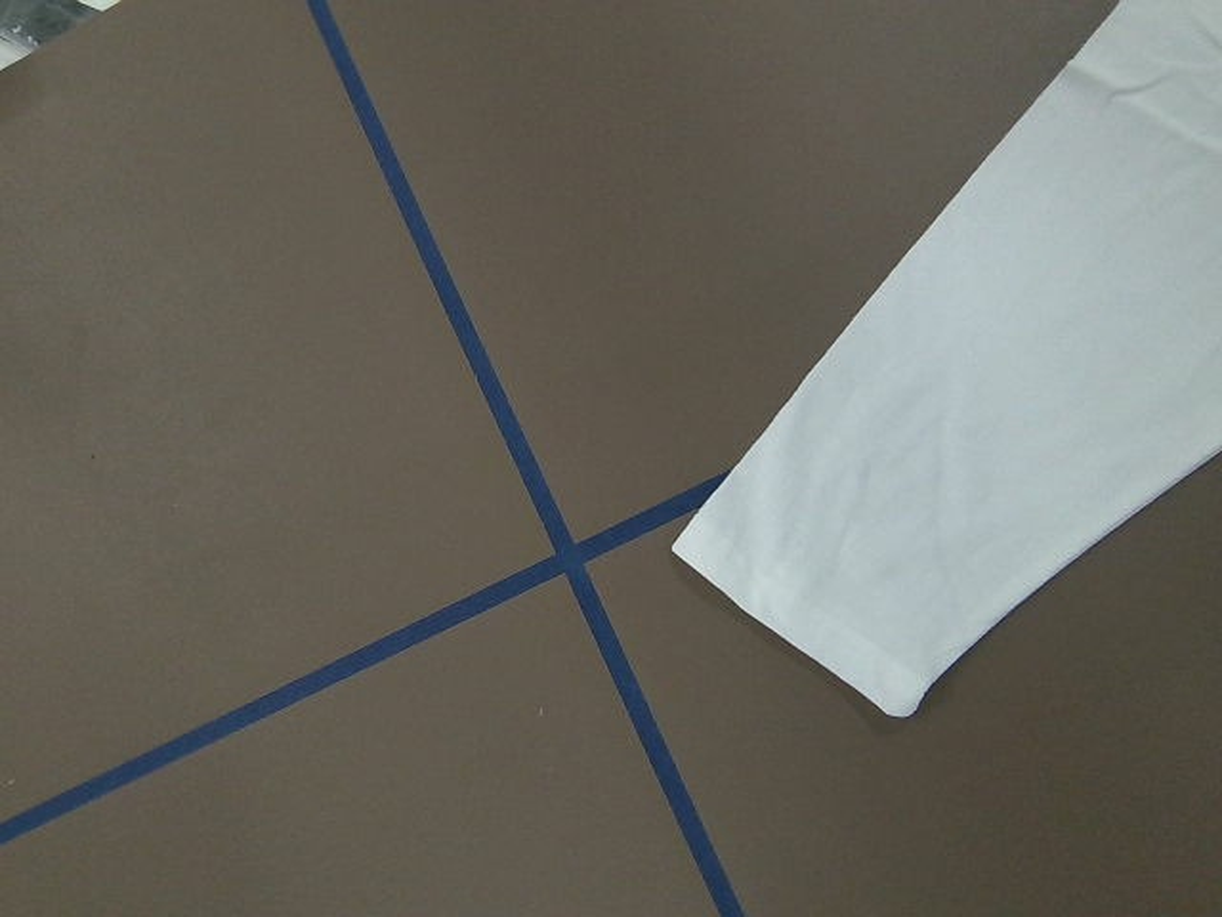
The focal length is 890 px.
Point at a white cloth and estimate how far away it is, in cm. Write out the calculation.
Pixel: (1020, 390)
Edges: (913, 247), (1184, 473)
Span in the image = √((1184 - 913)² + (473 - 247)²) = 353 px
Actual span ≈ 15.6 cm
Depth = focal length × actual span / span in the image = 890 × 15.6 / 353 = 39.3 cm
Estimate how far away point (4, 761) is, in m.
0.451
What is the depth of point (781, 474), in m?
0.415
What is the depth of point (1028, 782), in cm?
38.4
